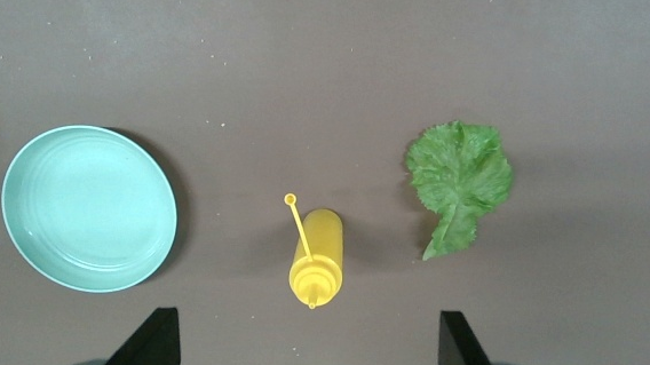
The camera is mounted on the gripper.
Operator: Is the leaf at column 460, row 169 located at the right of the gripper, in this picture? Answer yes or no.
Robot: Yes
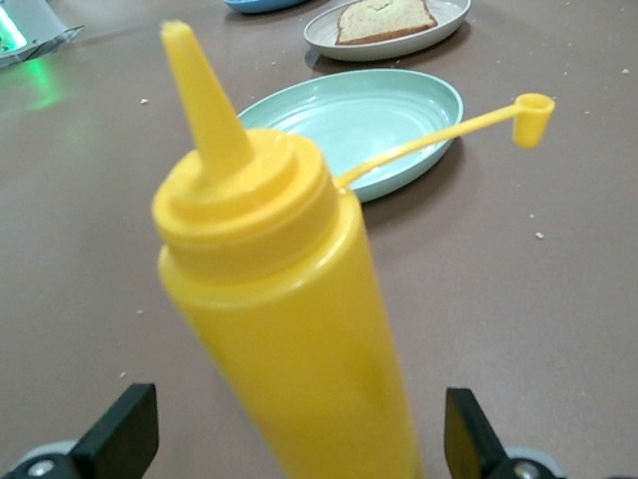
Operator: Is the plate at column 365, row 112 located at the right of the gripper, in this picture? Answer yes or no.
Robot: Yes
